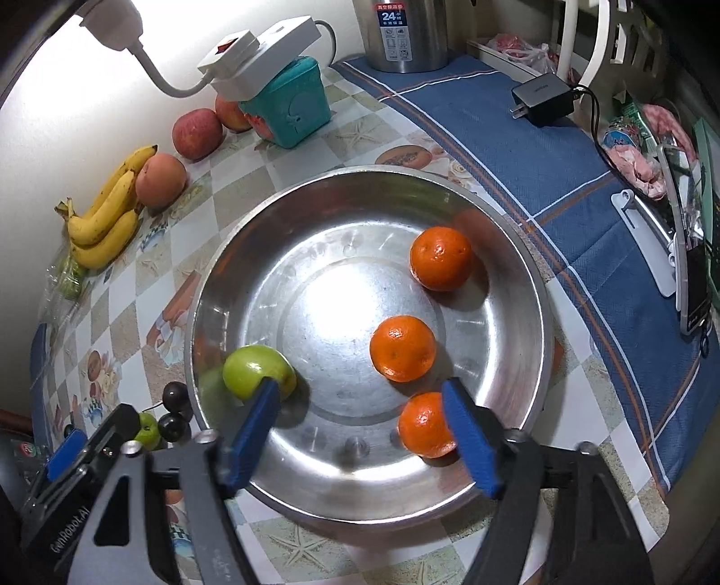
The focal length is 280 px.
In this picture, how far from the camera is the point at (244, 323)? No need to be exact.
The camera is 19 centimetres from the point at (244, 323).
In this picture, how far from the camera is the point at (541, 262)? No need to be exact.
The camera is 17 centimetres from the point at (541, 262).
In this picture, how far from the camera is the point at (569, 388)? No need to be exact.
The camera is 14 centimetres from the point at (569, 388).
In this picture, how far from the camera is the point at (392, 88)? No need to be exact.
The camera is 26 centimetres from the point at (392, 88).
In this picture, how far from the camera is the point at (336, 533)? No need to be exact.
The camera is 14 centimetres from the point at (336, 533).
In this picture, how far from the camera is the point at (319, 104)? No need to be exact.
The camera is 23 centimetres from the point at (319, 104).
